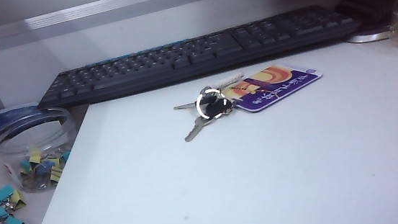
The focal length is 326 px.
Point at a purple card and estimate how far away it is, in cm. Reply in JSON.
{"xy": [276, 87], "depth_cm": 36.5}
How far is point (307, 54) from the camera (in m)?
0.436
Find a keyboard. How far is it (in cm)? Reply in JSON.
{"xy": [189, 56], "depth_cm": 45.8}
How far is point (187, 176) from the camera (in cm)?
27.8
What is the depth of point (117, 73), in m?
0.475
